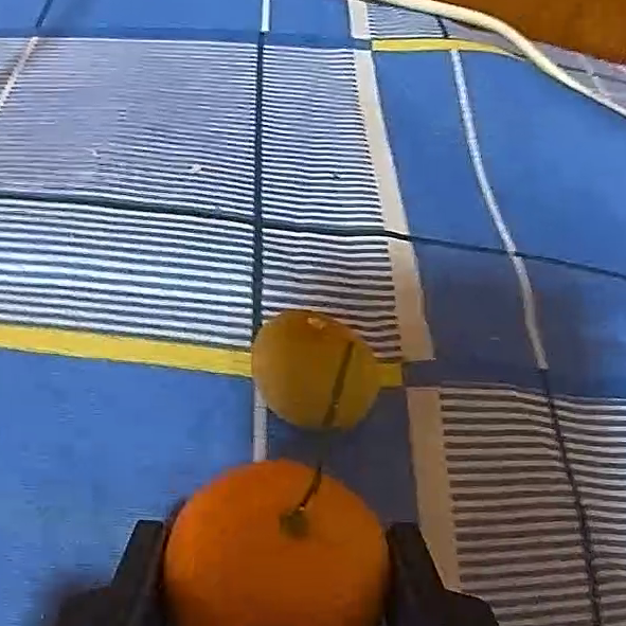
> Teleop here, how wide is the small yellow-green fruit at pixel (x=317, y=369) so I can set the jaws?
Best guess: 3.0 centimetres.
> Which is farther from the spot the photo was taken from, the small yellow-green fruit at pixel (x=317, y=369) or the blue checked cloth at pixel (x=89, y=181)?
the blue checked cloth
> Estimate the distance from the camera to the orange at pixel (x=274, y=578).
9.7 centimetres, roughly.
